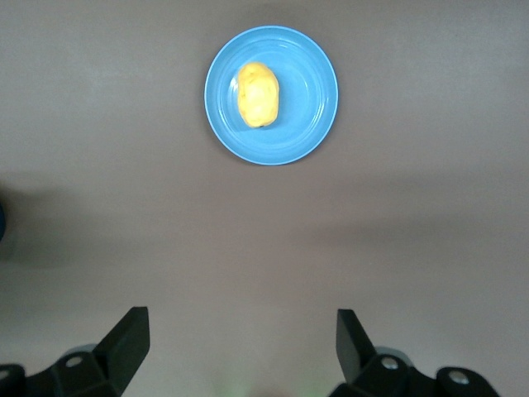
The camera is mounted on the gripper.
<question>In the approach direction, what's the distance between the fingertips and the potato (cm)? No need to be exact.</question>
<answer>~31 centimetres</answer>
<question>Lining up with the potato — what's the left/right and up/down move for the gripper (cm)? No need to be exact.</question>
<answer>right 0 centimetres and up 17 centimetres</answer>
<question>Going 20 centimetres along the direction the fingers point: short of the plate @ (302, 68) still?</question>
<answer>yes</answer>
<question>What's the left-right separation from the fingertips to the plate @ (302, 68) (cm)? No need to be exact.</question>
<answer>right 7 centimetres</answer>
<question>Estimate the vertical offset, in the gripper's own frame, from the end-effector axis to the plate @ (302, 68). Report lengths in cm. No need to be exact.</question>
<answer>up 22 centimetres</answer>
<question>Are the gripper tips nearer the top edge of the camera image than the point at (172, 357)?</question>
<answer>yes</answer>
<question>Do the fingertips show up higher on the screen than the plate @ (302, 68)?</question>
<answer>no</answer>
